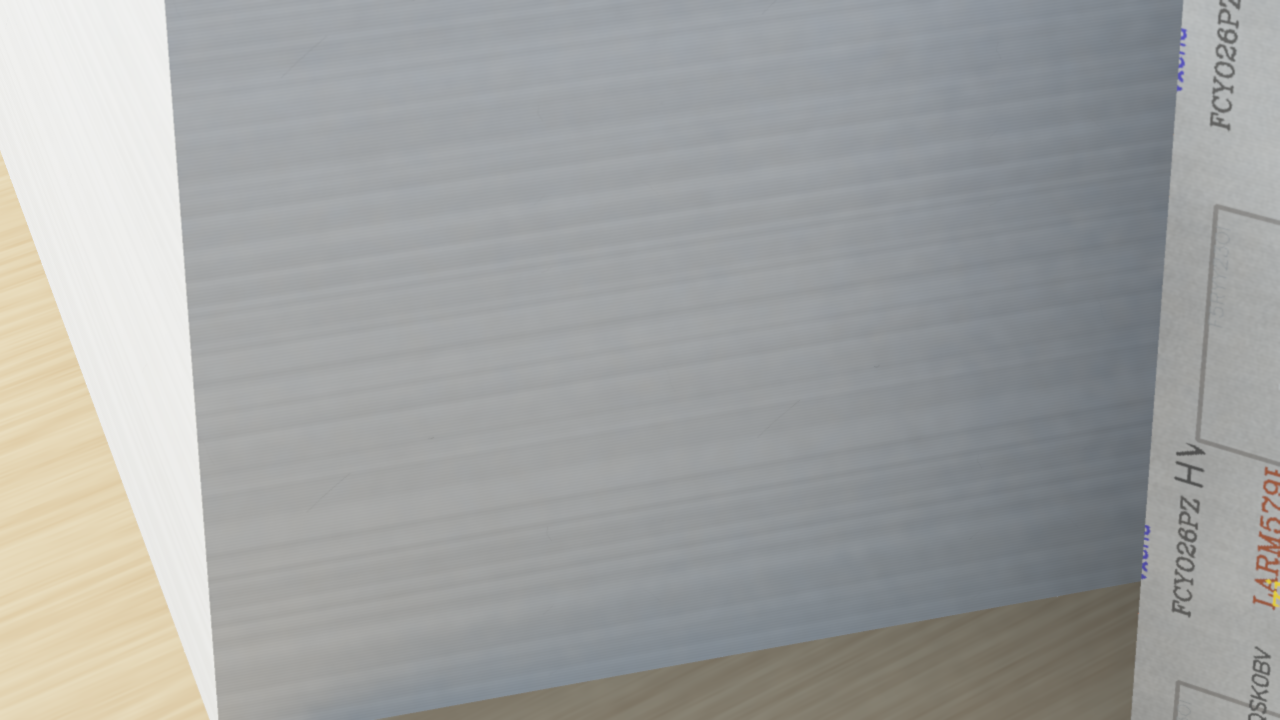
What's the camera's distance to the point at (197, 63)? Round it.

That's 60 centimeters.

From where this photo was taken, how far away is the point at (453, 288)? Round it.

64 centimeters from the camera.

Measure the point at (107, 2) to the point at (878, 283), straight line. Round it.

About 15 centimeters, straight-line.

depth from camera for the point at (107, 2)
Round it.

66 centimeters, roughly.

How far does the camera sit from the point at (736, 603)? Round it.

Estimated at 69 centimeters.

